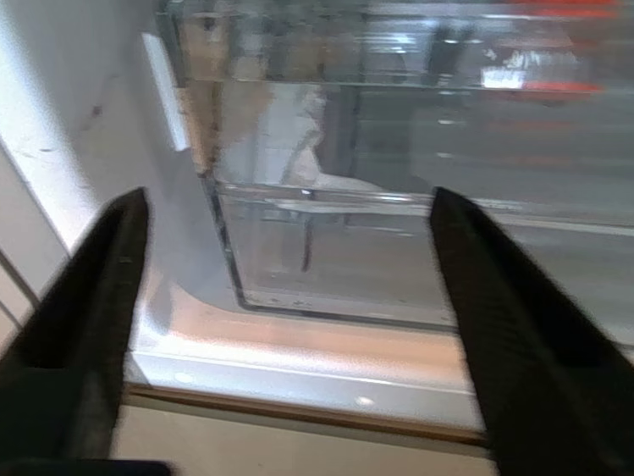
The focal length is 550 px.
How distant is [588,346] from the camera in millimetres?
91

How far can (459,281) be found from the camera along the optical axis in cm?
11.4

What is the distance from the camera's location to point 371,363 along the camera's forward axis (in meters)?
0.232

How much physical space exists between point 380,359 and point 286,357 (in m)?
0.039

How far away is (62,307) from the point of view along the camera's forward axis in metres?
0.085

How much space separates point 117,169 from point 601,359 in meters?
0.151

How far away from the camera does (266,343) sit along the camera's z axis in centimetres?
23.5

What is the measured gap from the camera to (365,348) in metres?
0.234

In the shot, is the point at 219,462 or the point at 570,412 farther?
the point at 219,462

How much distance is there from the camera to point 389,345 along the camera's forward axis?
0.769 ft

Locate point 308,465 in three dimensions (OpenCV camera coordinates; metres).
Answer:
(-0.005, 0.102, 0.251)

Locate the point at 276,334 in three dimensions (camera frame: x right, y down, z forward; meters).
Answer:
(-0.018, 0.041, 0.237)

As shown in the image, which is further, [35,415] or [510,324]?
[510,324]

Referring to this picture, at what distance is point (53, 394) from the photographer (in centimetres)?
7.0

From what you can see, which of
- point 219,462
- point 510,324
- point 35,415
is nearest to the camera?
point 35,415

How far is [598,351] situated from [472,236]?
30mm

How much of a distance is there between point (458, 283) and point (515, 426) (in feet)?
0.100

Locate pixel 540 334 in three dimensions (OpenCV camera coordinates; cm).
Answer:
(3.6, 1.6, 9.5)

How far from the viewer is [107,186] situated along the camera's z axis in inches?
7.21

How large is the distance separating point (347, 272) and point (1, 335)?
205 millimetres

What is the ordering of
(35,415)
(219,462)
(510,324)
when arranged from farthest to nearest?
1. (219,462)
2. (510,324)
3. (35,415)

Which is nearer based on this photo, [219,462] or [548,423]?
[548,423]

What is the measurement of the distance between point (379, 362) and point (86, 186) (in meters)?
0.135
